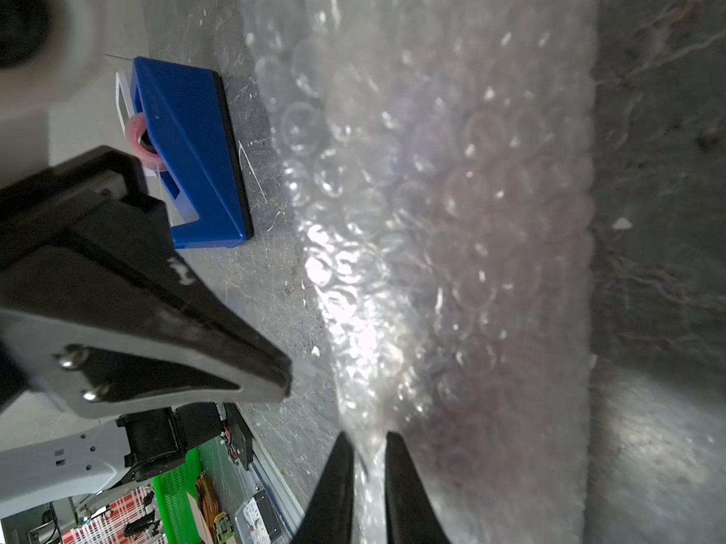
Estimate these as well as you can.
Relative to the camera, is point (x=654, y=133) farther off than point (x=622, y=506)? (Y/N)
N

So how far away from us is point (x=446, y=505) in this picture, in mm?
93mm

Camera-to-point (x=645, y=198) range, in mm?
85mm

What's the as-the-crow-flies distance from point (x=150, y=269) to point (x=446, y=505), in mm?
117mm

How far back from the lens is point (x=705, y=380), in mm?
82mm

